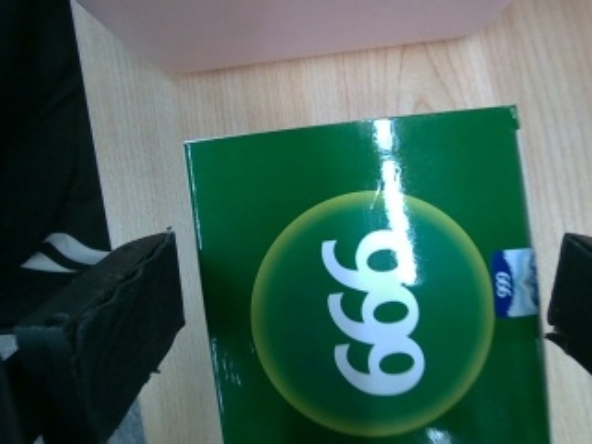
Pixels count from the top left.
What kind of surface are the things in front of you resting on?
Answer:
A light wood-grain surface.
depth from camera for the green carton at (363,278)
Answer in cm.
Answer:
8.8 cm.
What's the camera depth reading for the surface at (380,265) in cm?
Answer:
8.8 cm.
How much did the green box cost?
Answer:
Can't tell from the photo.
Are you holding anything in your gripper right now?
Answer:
No, your gripper's jaws are open and don't appear to be gripping anything.
How far do you reckon the surface at (154,422) is from the green carton at (363,278) in cm?
Answer:
13.6 cm.
